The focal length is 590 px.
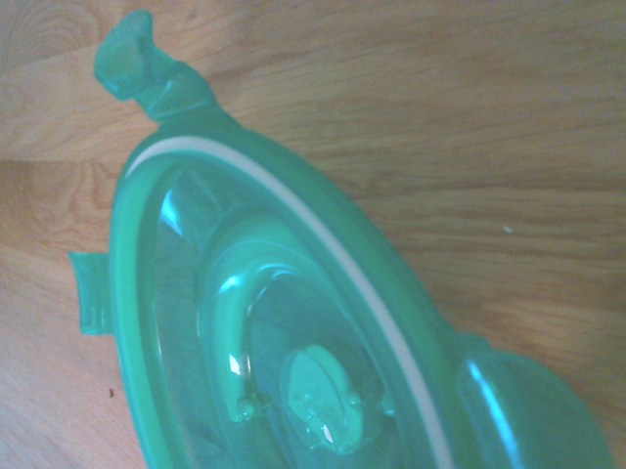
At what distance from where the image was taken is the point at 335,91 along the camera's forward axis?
162 millimetres

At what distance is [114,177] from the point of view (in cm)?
25.3

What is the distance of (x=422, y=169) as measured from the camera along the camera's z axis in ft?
0.47

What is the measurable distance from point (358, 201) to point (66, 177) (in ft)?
0.60

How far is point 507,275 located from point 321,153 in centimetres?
6.2

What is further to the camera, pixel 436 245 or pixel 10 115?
pixel 10 115

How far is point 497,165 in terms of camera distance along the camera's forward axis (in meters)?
0.13

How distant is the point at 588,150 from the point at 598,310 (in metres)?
0.03

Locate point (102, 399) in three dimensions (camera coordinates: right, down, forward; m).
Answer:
(-0.098, 0.079, 0.277)

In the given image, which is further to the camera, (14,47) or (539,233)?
(14,47)

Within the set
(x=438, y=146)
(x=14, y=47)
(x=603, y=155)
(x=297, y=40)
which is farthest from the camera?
(x=14, y=47)

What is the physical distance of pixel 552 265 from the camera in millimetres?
125

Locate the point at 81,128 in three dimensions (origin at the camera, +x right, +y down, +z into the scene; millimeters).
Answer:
(-106, -46, 272)

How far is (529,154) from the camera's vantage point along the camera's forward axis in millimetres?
126

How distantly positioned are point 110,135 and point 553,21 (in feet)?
0.62

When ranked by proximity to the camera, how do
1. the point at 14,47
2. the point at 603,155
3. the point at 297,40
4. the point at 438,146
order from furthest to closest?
the point at 14,47 > the point at 297,40 > the point at 438,146 > the point at 603,155

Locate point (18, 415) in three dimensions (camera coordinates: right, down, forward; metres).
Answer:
(-0.178, 0.112, 0.359)

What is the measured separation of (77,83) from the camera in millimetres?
272

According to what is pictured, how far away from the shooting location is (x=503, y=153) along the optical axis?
13.0 centimetres

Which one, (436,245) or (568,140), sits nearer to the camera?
(568,140)

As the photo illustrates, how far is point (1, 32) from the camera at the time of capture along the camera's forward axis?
0.34m

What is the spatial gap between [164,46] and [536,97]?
0.470 ft

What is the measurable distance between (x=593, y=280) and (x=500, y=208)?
24mm
